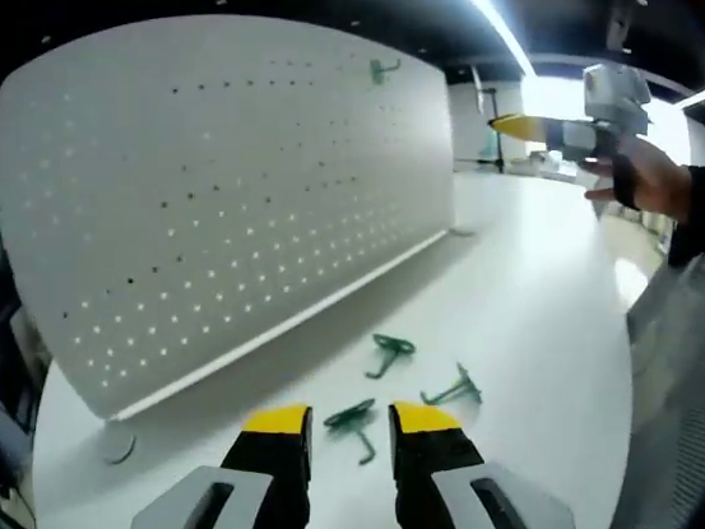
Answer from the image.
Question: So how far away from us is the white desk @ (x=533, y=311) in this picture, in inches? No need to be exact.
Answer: approx. 11 in

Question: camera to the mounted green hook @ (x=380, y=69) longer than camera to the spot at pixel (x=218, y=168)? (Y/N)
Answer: Y

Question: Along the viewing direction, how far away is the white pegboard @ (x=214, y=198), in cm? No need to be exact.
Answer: approx. 22 cm

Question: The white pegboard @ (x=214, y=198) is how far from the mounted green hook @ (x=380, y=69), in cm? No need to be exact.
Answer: approx. 31 cm

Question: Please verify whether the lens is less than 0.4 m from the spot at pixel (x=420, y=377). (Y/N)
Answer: Y

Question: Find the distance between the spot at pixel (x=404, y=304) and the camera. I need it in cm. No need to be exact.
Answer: approx. 34 cm

